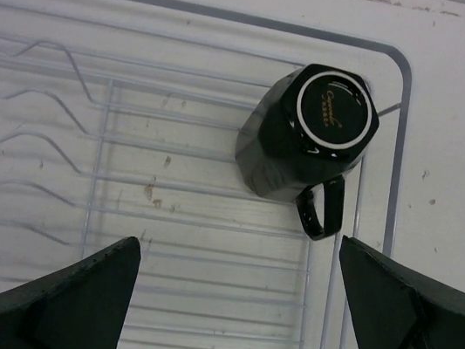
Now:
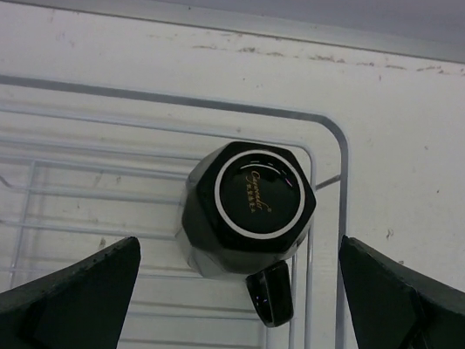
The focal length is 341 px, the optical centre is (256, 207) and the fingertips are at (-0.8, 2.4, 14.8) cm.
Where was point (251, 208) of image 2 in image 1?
[325, 122]
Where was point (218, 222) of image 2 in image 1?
[298, 130]
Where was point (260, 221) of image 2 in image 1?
[331, 134]
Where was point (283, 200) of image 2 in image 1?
[352, 118]
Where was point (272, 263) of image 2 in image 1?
[333, 175]
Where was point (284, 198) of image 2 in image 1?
[354, 116]
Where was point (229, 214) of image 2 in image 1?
[308, 124]
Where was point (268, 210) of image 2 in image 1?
[339, 126]
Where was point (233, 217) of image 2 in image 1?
[310, 127]
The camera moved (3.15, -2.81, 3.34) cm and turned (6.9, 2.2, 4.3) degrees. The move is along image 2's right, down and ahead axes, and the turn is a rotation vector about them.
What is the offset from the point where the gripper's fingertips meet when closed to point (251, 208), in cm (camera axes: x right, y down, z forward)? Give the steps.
In image 1: (325, 122)
Lens distortion: small
With the camera's turn undone = (325, 122) rotated by (-6.9, -2.2, -4.3) degrees = (305, 161)
Disparity in x = 305 − 251 = 54 px
Pixels from centre = 305 − 256 = 49 px
Depth = (focal length × move right − pixels from centre × move ahead) / disparity = (341 × 3.15 − 49 × 3.34) / 54 = (1074.15 − 163.66) / 54 = 910.49 / 54 = 16.9 cm
Right of the camera = (x − centre x) × depth / focal length = (251 − 256) × 16.9 / 341 = -0.2 cm
Down from the camera = (y − centre y) × depth / focal length = (208 − 207) × 16.9 / 341 = 0.0 cm
From the fingertips = (right, down, depth) − fingertips = (-0.2, 0.0, 16.9) − (-0.8, 2.4, 14.8) = (0.6, -2.4, 2.1) cm
Between the fingers? no
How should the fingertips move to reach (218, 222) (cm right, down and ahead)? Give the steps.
In image 1: (298, 130)
Lens distortion: small
With the camera's turn undone = (298, 130) rotated by (-6.9, -2.2, -4.3) degrees = (280, 170)
Disparity in x = 280 − 218 = 62 px
Pixels from centre = 280 − 256 = 24 px
Depth = (focal length × move right − pixels from centre × move ahead) / disparity = (341 × 3.15 − 24 × 3.34) / 62 = (1074.15 − 80.16) / 62 = 993.99 / 62 = 16.0 cm
Right of the camera = (x − centre x) × depth / focal length = (218 − 256) × 16.0 / 341 = -1.8 cm
Down from the camera = (y − centre y) × depth / focal length = (222 − 207) × 16.0 / 341 = 0.7 cm
From the fingertips = (right, down, depth) − fingertips = (-1.8, 0.7, 16.0) − (-0.8, 2.4, 14.8) = (-1.0, -1.7, 1.2) cm
Between the fingers? no
